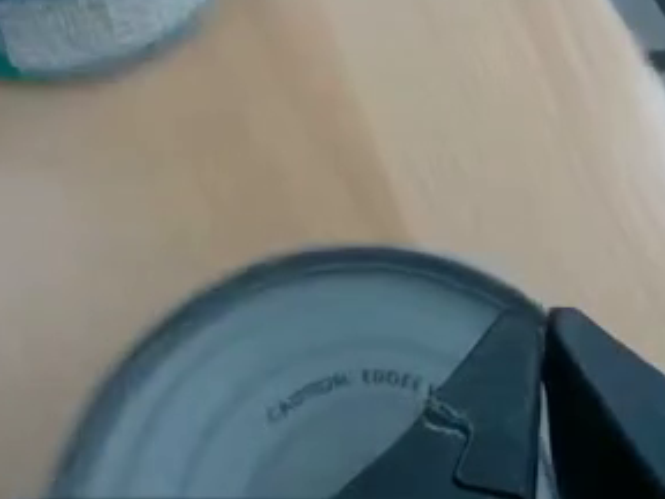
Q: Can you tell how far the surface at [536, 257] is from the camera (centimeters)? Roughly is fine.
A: 17
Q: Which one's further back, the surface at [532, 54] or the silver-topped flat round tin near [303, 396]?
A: surface at [532, 54]
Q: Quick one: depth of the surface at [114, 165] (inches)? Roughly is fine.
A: 7
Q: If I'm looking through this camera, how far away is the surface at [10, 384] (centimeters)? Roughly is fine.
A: 14
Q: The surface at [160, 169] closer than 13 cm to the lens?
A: Nope.
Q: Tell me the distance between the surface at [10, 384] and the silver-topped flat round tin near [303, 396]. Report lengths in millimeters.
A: 51
